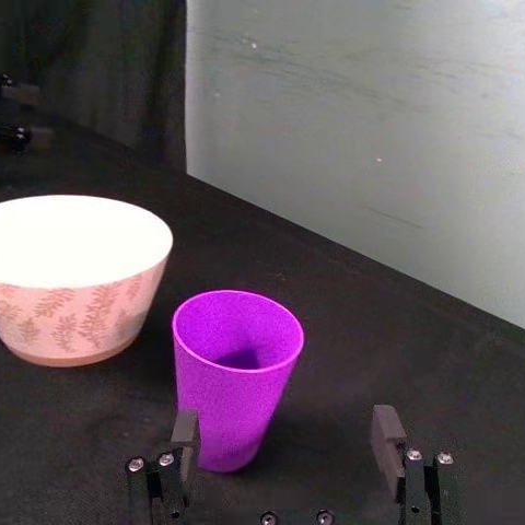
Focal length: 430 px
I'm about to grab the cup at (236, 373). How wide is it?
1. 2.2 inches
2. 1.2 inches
1
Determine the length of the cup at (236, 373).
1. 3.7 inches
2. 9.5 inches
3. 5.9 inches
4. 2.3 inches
1
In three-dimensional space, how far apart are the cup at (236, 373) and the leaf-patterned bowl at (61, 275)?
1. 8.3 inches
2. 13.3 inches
1
